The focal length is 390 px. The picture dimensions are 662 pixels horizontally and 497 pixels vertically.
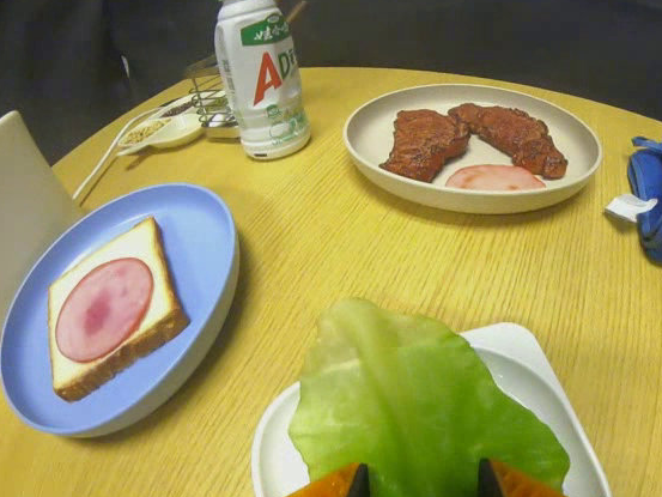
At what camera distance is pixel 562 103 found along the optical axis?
379 mm

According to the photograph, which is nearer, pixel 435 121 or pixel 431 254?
pixel 431 254

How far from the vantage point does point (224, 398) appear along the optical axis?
0.207 meters

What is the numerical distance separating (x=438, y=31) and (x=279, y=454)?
23.31 inches

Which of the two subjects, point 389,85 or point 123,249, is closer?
point 123,249

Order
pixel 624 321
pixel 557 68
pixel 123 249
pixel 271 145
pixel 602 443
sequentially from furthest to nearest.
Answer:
1. pixel 557 68
2. pixel 271 145
3. pixel 123 249
4. pixel 624 321
5. pixel 602 443

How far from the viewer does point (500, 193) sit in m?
0.227

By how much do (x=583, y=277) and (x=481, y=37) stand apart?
1.475 feet

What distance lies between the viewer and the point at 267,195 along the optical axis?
1.115 feet

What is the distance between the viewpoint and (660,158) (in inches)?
8.77

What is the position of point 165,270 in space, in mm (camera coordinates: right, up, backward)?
(-118, -12, -260)

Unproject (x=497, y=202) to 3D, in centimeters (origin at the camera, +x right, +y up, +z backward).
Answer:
(10.3, 3.6, -23.3)

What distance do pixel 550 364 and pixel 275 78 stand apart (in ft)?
1.030

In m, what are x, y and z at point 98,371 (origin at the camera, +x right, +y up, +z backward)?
(-0.161, -0.080, -0.215)

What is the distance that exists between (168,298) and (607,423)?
0.869 feet

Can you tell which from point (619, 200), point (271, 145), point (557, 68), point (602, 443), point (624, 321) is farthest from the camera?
point (557, 68)

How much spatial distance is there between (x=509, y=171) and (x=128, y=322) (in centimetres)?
29.3

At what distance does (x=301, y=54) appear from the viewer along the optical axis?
591mm

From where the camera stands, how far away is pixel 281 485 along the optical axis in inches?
5.82

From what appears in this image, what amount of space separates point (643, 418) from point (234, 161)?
422 mm

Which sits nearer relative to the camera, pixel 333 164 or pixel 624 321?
pixel 624 321

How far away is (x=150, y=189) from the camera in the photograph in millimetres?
325

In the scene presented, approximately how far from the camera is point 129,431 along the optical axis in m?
0.205
